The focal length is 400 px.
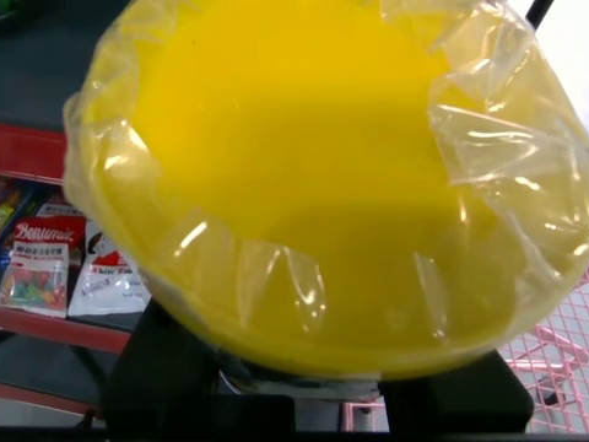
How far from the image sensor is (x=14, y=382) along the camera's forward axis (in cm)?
89.4

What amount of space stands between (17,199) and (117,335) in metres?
0.326

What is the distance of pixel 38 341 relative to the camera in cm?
94.4

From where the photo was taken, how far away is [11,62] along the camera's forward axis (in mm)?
331

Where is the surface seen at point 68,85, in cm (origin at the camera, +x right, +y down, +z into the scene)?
(-18.8, -11.2, 31.6)

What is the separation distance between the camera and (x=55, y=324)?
2.002 feet

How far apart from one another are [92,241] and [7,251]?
0.512ft

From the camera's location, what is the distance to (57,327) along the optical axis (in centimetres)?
61.1

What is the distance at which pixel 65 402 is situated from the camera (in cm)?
88.9

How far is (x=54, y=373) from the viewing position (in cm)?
91.1

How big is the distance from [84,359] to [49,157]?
0.822 m

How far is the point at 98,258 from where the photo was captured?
24.97 inches

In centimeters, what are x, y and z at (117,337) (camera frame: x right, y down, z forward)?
(-28.2, 18.4, 61.2)

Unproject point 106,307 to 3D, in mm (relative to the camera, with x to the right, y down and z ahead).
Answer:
(-302, 139, 616)

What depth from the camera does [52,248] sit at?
24.82 inches
